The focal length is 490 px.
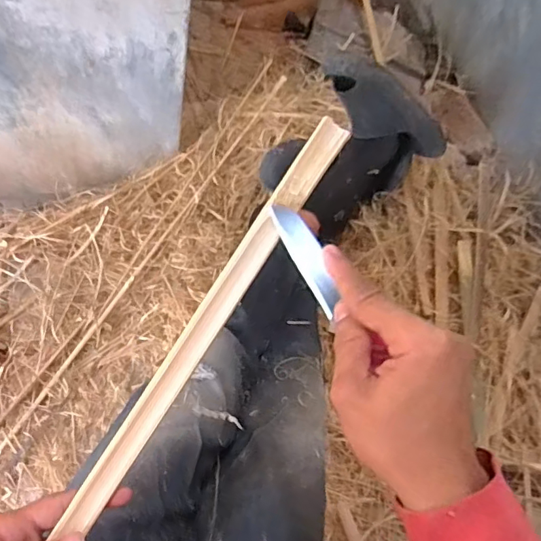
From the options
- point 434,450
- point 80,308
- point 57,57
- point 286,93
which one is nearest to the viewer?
point 434,450

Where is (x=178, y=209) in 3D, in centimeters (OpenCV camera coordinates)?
(-19.0, -11.2, 101.1)

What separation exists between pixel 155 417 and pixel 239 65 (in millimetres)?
1194

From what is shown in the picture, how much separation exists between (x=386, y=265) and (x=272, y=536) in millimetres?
645

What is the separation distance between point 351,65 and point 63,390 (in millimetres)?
696

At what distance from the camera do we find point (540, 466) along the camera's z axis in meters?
0.87

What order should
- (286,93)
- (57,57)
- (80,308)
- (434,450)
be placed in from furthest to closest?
1. (286,93)
2. (80,308)
3. (57,57)
4. (434,450)

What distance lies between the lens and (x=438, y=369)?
297 millimetres

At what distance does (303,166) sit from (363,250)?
691mm

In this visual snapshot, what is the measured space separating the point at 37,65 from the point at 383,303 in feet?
2.36

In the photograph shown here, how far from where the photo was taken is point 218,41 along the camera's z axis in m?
1.36

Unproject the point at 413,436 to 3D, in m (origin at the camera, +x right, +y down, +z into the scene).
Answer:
(0.079, 0.097, 0.291)

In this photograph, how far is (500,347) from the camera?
100.6 cm

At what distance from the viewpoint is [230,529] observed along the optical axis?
0.51 m

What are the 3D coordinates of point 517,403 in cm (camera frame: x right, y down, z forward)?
(41.9, 25.0, 95.8)

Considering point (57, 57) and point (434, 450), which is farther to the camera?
point (57, 57)

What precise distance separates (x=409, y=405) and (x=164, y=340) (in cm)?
64.5

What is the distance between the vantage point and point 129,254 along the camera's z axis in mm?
969

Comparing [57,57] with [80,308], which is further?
[80,308]

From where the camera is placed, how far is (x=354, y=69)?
906 mm

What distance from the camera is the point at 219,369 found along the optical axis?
629 mm

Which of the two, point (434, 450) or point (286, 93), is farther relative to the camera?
point (286, 93)

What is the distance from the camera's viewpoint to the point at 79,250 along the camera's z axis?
0.93 meters
